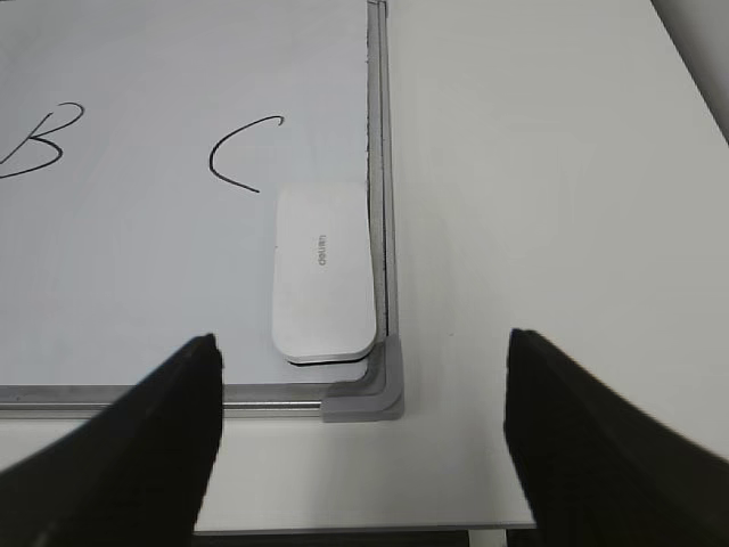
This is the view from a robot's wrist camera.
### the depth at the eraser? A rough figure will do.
37cm

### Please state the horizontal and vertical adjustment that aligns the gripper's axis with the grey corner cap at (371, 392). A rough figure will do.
1cm right / 14cm down

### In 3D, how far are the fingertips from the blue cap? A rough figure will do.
No blue cap visible

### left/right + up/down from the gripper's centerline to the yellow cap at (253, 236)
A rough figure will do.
Not in view

